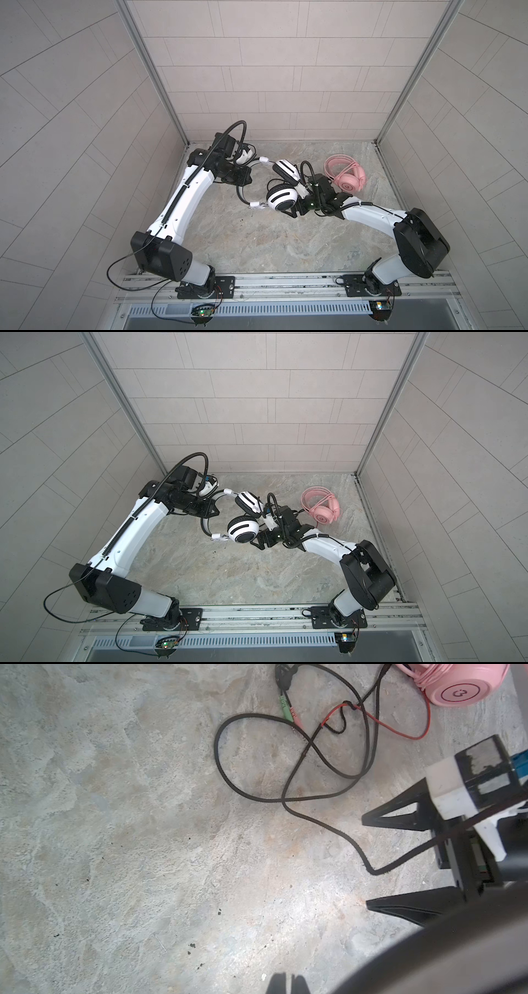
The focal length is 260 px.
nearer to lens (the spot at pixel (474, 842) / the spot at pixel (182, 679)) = spot at pixel (474, 842)
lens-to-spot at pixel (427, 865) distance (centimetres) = 42.1
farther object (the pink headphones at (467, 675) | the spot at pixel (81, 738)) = pink headphones at (467, 675)
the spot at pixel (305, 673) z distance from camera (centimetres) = 37.0
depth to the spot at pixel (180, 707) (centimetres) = 32.2
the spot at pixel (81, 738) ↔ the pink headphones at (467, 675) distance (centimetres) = 50.2
